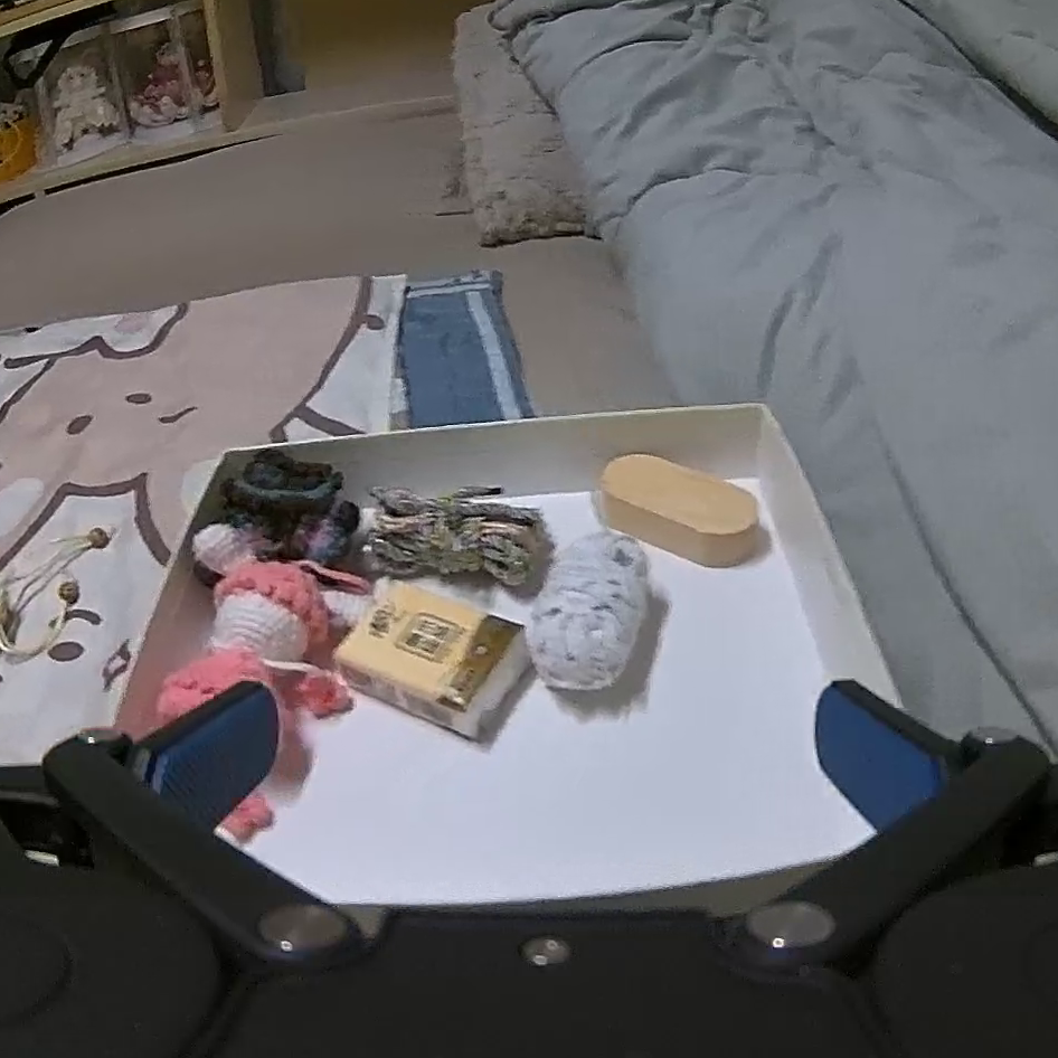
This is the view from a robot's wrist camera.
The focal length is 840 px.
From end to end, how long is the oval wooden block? 91 mm
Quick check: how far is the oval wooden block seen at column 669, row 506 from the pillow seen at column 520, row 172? 510 mm
